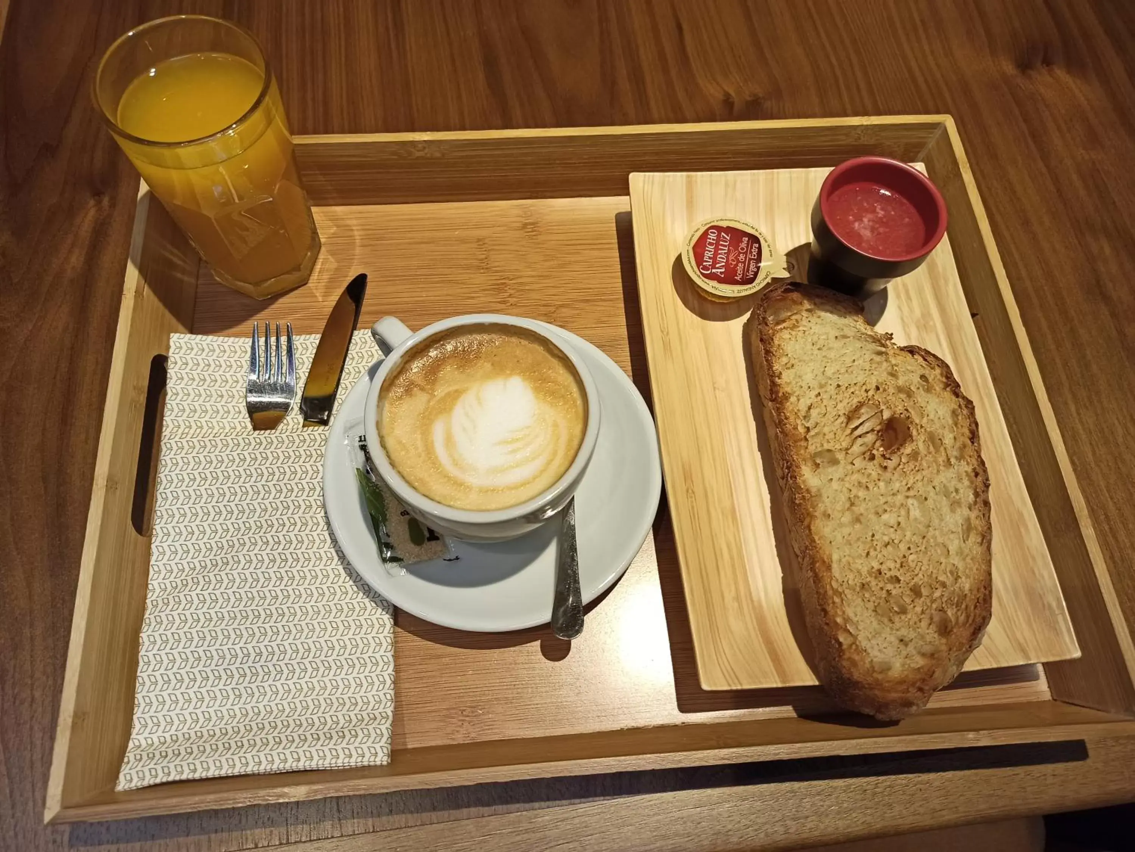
1. The white saucer — depth?
A. 47.6 centimeters
B. 33.6 centimeters
B
2. Figure out the length of the patterned paper napkin.
A. 18.1 centimeters
B. 10.9 centimeters
C. 30.1 centimeters
A
3. What's the actual width across the slice of rustic bread?
A. 39.9 centimeters
B. 19.0 centimeters
C. 4.3 centimeters
D. 9.1 centimeters
D
4. Report the longest visible dimension of the slice of rustic bread.
A. 39.9 centimeters
B. 19.0 centimeters
C. 176.3 centimeters
D. 83.9 centimeters
B
5. How wide is the glass of orange juice at (212, 146), for grasping purposes?
A. 7.0 centimeters
B. 4.8 centimeters
A
6. Can I get the width of the white saucer?
A. 2.0 centimeters
B. 3.8 centimeters
C. 13.3 centimeters
D. 7.1 centimeters
C
7. I'm about to grab the patterned paper napkin. How wide is it?
A. 6.3 centimeters
B. 9.9 centimeters
B
